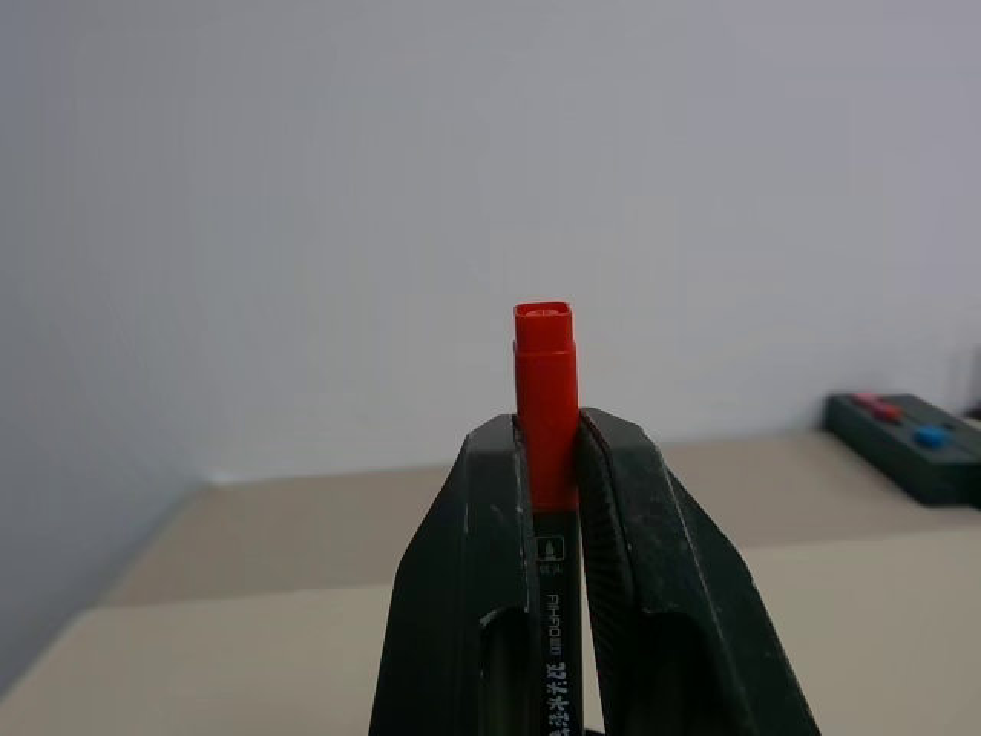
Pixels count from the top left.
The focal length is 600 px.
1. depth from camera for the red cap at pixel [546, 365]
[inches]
~3.7 inches
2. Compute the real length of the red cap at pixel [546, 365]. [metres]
~0.033 metres
